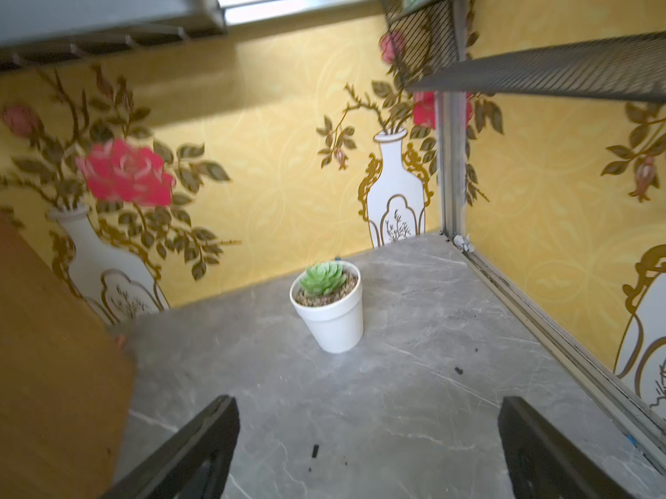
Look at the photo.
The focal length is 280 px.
Distance of point <326, 389> from the lens in inches? Leave out the unit.
13.7
Checking: how far is point <393, 109> from point <397, 198> in inches? Leave out the unit.
6.2
Please report the distance between the lens and point <393, 109>. (Unit: inches) Leave out the unit.
19.9
which is nearer, point <317, 90> or point <397, 198>
point <317, 90>
